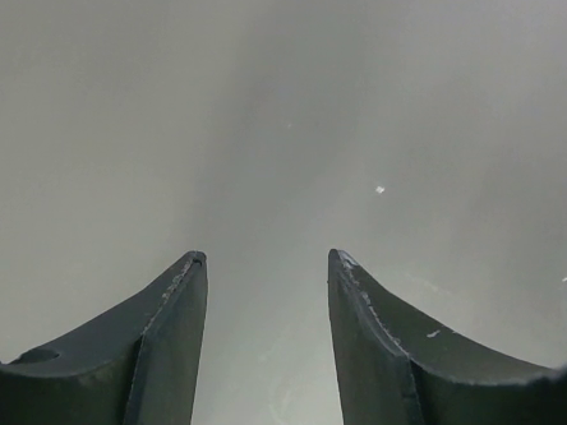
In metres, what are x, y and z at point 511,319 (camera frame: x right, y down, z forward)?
(0.144, 0.068, 0.322)

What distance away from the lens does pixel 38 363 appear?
0.067m

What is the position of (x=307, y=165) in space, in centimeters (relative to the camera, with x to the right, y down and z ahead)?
(1.4, -2.9, 30.9)

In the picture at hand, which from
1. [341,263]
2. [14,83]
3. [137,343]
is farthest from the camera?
[14,83]

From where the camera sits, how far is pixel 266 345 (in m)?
0.322

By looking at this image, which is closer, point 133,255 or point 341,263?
point 341,263

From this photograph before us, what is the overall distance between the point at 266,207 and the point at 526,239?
0.537ft

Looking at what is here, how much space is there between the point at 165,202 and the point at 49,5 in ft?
0.461

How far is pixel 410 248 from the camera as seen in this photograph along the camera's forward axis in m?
0.316

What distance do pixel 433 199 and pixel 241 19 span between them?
0.161 meters

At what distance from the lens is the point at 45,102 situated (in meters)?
0.302

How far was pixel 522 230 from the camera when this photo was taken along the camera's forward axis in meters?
0.316

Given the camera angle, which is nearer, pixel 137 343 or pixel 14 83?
pixel 137 343

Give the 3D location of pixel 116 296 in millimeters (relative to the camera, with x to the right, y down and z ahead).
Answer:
(-107, 54, 317)

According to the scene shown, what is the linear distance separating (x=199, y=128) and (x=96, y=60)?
0.251 feet

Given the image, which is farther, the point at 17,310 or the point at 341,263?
the point at 17,310

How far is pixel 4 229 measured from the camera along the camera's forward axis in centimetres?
31.1

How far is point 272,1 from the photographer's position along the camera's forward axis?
0.977 feet

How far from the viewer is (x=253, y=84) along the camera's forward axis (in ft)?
0.994

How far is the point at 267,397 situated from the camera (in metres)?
0.327

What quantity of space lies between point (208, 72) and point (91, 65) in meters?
0.073

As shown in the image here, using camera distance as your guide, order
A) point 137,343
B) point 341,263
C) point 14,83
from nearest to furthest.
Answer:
point 137,343
point 341,263
point 14,83

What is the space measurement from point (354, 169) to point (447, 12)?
0.109m
